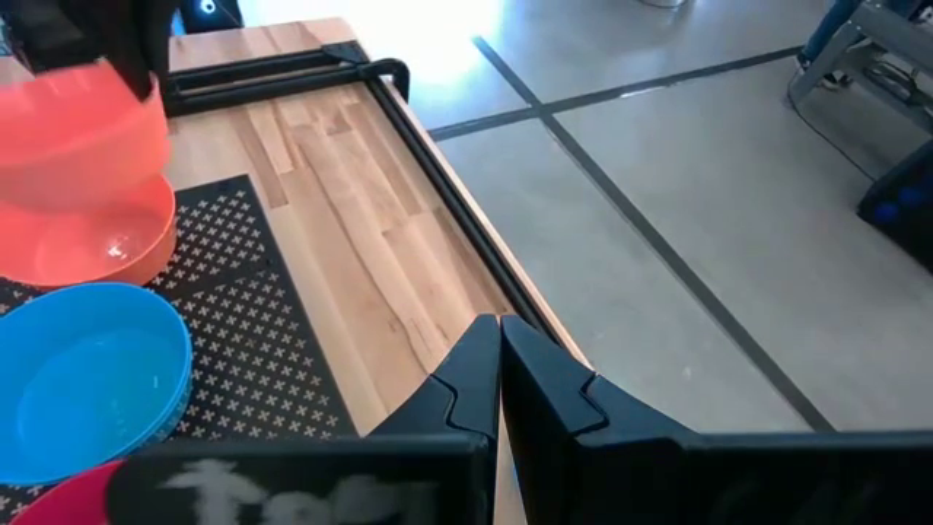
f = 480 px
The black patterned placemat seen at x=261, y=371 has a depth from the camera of 13.5 in.
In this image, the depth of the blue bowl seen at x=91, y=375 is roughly 12.1 in.
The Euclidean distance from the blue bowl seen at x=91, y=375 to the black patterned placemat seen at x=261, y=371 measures 4.1 in.
